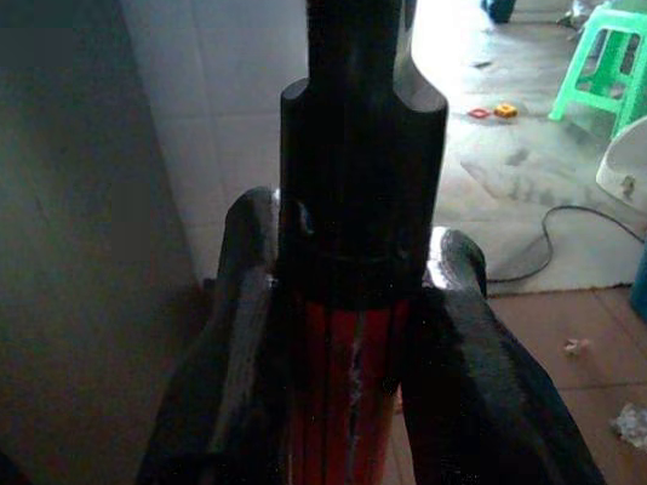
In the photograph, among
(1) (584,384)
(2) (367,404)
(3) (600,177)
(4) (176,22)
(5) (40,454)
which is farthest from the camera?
(3) (600,177)

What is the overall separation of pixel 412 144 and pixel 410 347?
3.4cm

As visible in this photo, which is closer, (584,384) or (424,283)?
(424,283)

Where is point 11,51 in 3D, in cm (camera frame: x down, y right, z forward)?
(-16.1, -26.4, 40.5)

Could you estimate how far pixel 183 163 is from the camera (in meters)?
0.96

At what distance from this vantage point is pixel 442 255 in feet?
0.29

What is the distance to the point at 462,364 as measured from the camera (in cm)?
6.5

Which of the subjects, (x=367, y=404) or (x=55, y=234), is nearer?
(x=367, y=404)

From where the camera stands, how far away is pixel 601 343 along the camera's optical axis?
1090 mm

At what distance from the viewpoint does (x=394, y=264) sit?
0.07m

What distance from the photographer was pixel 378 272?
70 millimetres

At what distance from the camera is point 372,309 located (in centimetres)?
7.3

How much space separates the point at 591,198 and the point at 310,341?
1.70 meters

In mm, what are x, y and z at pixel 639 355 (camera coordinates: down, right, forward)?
(240, 669, 1060)

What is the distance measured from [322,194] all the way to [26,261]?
0.41 metres

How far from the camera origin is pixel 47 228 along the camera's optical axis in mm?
437

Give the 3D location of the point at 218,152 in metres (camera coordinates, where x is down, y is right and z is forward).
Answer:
(-0.175, -0.204, 0.947)

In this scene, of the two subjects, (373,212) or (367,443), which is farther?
(367,443)

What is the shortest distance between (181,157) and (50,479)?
657 mm

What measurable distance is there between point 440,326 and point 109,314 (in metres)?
0.55

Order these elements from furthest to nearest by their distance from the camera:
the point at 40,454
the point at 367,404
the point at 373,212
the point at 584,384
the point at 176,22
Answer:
1. the point at 584,384
2. the point at 176,22
3. the point at 40,454
4. the point at 367,404
5. the point at 373,212

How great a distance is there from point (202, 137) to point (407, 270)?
913mm

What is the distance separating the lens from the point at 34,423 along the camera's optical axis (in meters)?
0.39
